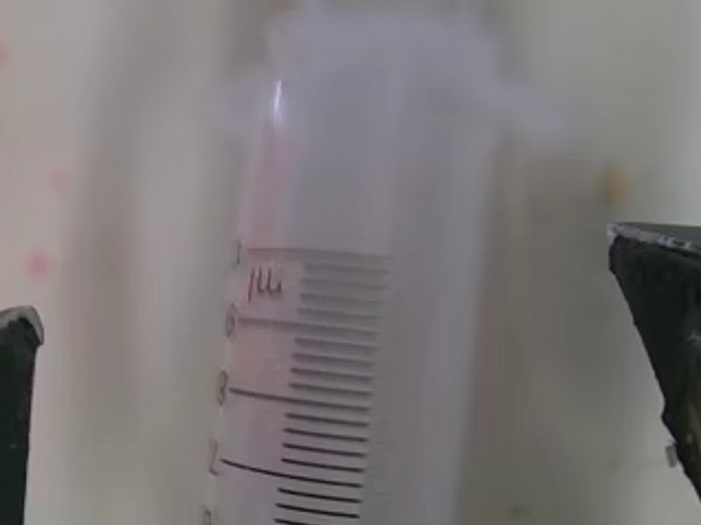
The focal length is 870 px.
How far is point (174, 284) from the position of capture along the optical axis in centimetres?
12.9

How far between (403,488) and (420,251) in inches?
1.16

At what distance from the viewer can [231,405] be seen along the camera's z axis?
0.111 m

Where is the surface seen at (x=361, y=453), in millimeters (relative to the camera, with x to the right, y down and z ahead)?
(1, 23, 106)

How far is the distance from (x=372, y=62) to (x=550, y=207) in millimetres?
32

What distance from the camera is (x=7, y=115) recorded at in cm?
13.9

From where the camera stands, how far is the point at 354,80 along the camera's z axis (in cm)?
11.4

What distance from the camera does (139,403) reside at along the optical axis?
0.127 m

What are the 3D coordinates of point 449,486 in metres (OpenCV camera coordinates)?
(0.012, 0.029, 0.114)

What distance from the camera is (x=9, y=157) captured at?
0.138m

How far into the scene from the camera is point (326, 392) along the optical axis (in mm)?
106

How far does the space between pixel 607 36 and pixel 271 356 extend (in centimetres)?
6.5

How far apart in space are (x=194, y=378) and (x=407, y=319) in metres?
0.036

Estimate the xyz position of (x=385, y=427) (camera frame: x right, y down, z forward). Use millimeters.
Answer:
(4, 20, 107)

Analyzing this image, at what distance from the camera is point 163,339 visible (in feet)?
0.421

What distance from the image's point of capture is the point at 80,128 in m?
0.135
